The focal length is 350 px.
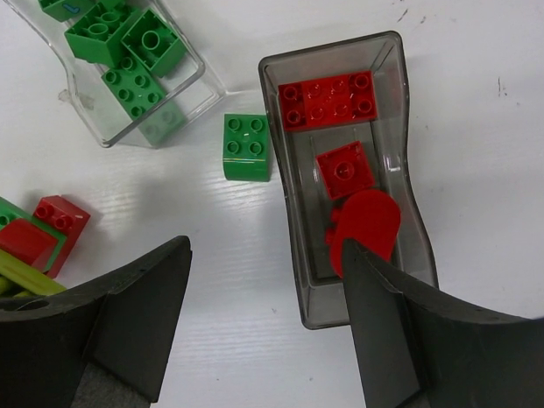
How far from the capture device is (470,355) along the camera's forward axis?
5.1 centimetres

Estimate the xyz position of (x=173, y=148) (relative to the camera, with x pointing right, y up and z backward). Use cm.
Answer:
(-7.7, 4.3, -26.9)

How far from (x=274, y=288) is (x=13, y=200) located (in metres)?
0.23

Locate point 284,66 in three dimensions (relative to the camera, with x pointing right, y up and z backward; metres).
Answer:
(0.007, 0.081, -0.201)

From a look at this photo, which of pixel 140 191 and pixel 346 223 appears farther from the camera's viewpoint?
pixel 140 191

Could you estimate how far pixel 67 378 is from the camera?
0.07 m

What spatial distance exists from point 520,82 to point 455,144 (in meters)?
0.06

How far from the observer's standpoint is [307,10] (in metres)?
0.25

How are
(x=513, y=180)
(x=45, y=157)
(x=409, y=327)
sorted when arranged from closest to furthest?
(x=409, y=327) → (x=513, y=180) → (x=45, y=157)

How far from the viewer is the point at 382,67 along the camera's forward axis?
21.2cm

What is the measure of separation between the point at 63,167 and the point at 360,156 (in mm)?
234

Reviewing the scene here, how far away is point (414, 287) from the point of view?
90 millimetres

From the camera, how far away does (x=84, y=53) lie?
0.786 feet

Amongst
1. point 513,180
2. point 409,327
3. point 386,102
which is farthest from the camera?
point 513,180

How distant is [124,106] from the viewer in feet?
0.84

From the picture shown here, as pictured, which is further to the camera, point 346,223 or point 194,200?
point 194,200

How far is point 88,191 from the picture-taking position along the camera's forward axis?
27.9cm

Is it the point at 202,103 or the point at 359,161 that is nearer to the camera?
the point at 359,161

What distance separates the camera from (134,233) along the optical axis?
0.909 feet

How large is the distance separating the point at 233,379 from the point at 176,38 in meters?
0.26

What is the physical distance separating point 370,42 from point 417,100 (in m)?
0.08

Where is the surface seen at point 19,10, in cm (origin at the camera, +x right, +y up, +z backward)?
(-20.0, 15.4, -27.3)

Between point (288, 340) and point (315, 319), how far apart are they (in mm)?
79
